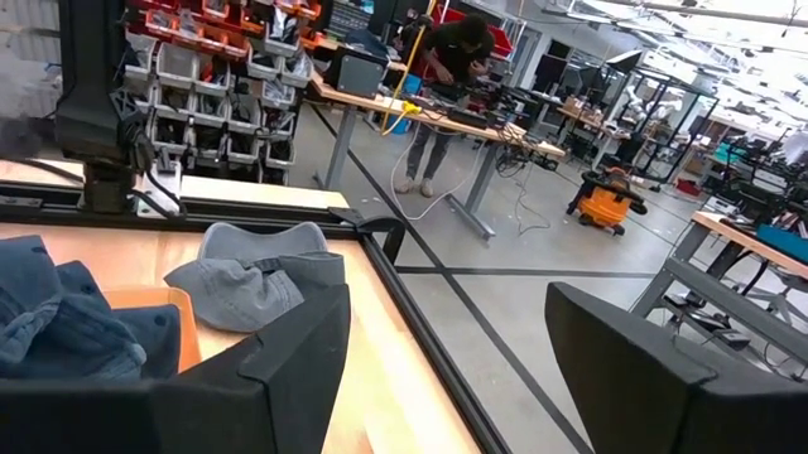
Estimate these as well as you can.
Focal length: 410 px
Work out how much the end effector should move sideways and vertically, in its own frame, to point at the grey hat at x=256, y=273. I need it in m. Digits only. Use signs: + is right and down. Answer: (-0.193, 0.168)
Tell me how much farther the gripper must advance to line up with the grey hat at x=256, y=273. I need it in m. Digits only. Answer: 0.347
